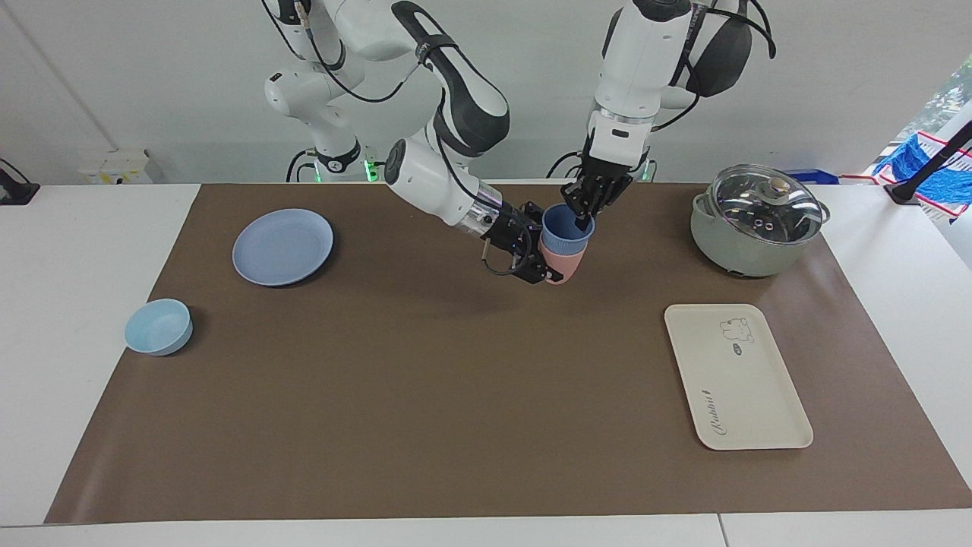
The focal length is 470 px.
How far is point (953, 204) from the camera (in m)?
2.12
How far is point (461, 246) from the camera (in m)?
1.12
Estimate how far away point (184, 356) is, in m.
0.94
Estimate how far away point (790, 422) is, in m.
0.88
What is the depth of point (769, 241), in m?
0.97
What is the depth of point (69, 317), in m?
0.99
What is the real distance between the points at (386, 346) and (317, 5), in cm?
63.7
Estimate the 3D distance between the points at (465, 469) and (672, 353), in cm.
47.6
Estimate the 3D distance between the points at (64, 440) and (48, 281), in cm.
40.4
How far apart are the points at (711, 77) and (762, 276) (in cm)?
63.4
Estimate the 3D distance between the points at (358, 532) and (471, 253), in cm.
61.3
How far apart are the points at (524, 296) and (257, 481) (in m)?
0.62
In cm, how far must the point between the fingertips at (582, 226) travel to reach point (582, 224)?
2.0
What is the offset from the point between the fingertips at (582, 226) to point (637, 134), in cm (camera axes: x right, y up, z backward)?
3.1, 9.9, 19.7
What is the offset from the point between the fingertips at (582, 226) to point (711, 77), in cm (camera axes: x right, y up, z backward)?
12.7, 17.3, 19.3
